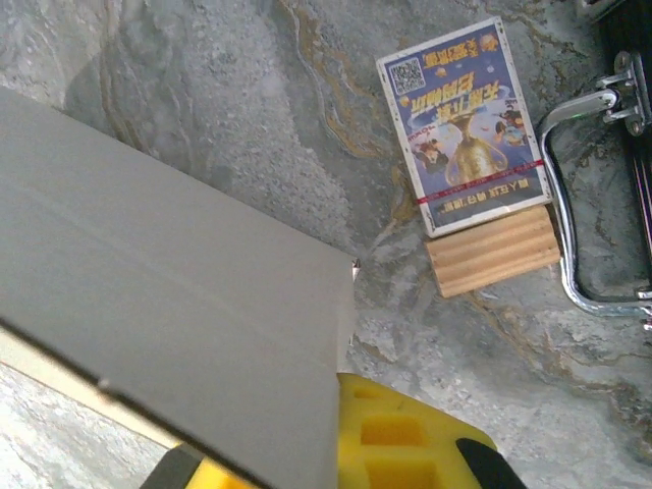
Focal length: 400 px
true length of the ridged tan block seen at 503,249	6 cm
depth at the ridged tan block seen at 503,249	19 cm
the ridged tan block seen at 503,249 → the bent chrome handle seen at 605,99 length	8 cm
the ridged tan block seen at 503,249 width	3 cm
breadth of the box seen at 451,87	6 cm
the box seen at 451,87 measured length	9 cm
